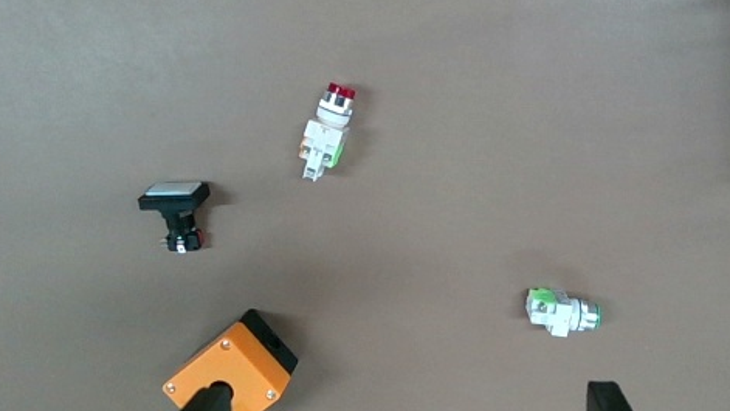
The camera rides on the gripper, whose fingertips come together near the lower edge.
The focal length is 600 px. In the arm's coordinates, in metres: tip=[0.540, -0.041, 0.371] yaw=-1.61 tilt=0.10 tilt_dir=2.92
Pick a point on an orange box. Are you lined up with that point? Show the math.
Orange box: pixel (248, 359)
Where the gripper would land: (447, 160)
Gap right in the picture ≈ -0.172 m
Gap up in the picture ≈ -0.158 m
Picture right, in the arm's axes = (cos(yaw), sin(yaw)) = (cos(-1.61), sin(-1.61)) = (-0.039, -0.999)
Picture up, in the arm's axes = (-sin(yaw), cos(yaw)) = (0.999, -0.039)
Move = gap right × picture right + gap up × picture up = -0.172 × (-0.039, -0.999) + (-0.158) × (0.999, -0.039) = (-0.151, 0.178) m
Target = tip + move = (0.540, -0.041) + (-0.151, 0.178) = (0.389, 0.137) m
Length of the move = √((-0.151)² + 0.178²) = 0.233 m
Lined up (within 0.02 m)? 0.233 ≥ 0.02, so no
